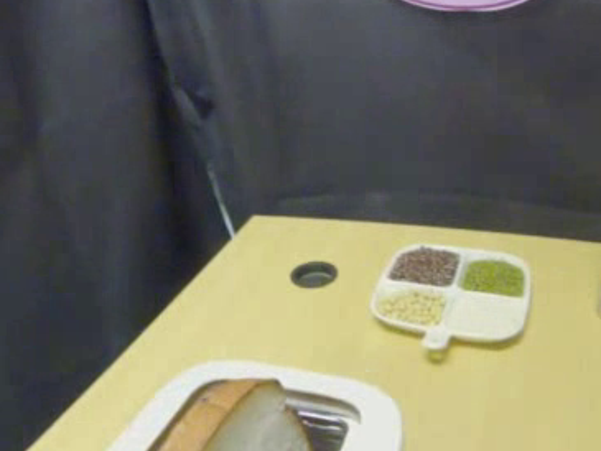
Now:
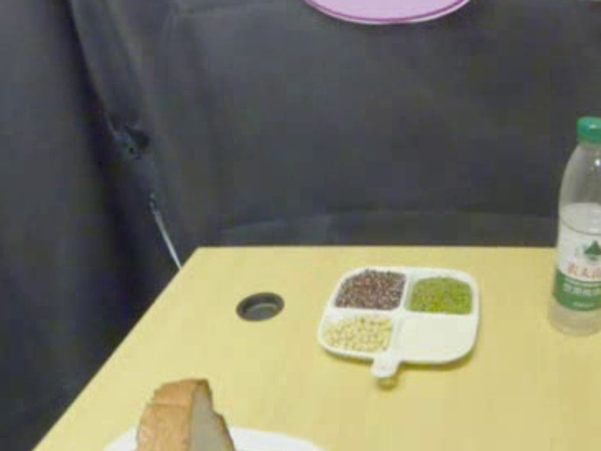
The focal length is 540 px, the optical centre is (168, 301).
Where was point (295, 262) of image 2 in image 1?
[351, 235]
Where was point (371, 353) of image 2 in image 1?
[423, 326]
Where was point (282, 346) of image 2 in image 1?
[334, 313]
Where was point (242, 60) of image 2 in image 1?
[312, 35]
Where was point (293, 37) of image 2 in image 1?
[361, 17]
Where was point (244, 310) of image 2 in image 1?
[298, 276]
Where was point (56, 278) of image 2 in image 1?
[111, 238]
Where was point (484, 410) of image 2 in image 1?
[528, 389]
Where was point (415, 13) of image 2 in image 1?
[483, 3]
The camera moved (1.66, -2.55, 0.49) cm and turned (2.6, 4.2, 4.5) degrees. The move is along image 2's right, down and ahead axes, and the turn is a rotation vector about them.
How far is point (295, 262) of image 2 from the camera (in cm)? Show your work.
Same point in image 1: (351, 235)
Lens distortion: too large to triangulate
Depth ≈ 70.3 cm
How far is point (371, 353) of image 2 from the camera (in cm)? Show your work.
Same point in image 1: (423, 326)
Lens distortion: too large to triangulate
Depth ≈ 48.2 cm
